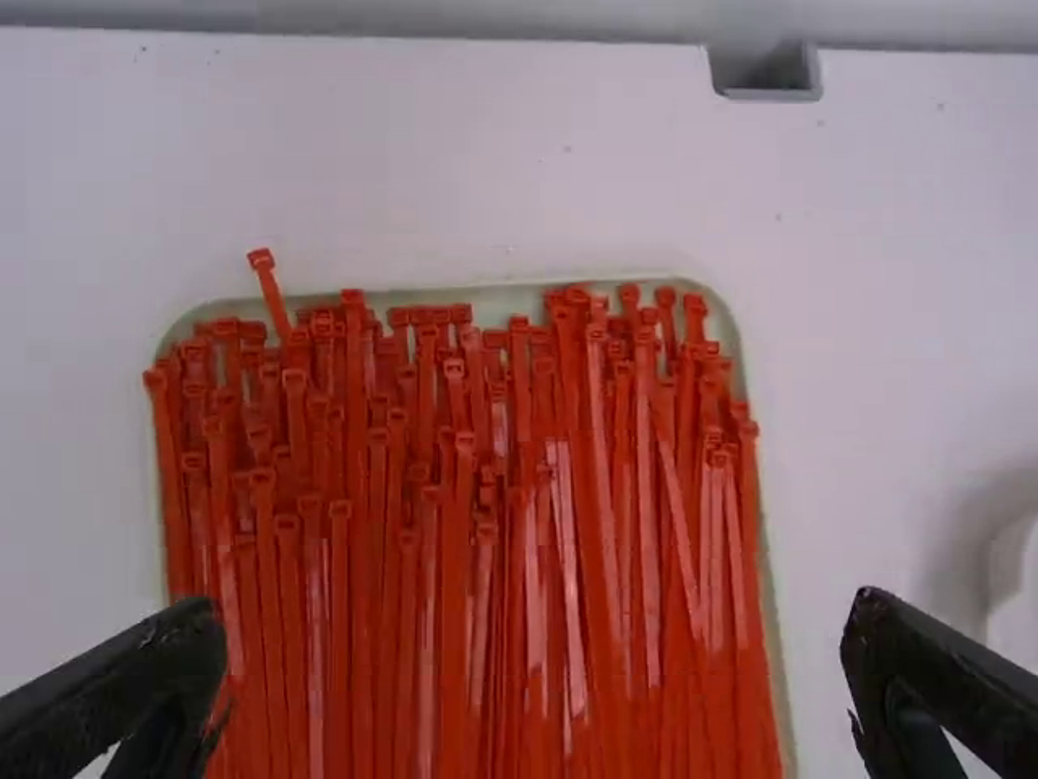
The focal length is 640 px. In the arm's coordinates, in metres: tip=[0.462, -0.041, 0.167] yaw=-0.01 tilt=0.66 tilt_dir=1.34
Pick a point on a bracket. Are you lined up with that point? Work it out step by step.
Bracket: pixel (761, 68)
Spot straight below the gripper: (462, 555)
Offset right in the image ≈ 0.169 m
Offset up in the image ≈ 0.270 m
Image right, in the arm's axes = (cos(yaw), sin(yaw)) = (cos(-0.01), sin(-0.01)) = (1.000, -0.010)
Image up, in the arm's axes = (-sin(yaw), cos(yaw)) = (0.010, 1.000)
Move = offset right × image right + offset up × image up = 0.169 × (1.000, -0.010) + 0.270 × (0.010, 1.000) = (0.172, 0.268) m
Target = tip + move = (0.462, -0.041) + (0.172, 0.268) = (0.634, 0.227) m
Length of the move = √(0.172² + 0.268²) = 0.318 m
Lined up (within 0.02 m)? 0.318 ≥ 0.02, so no
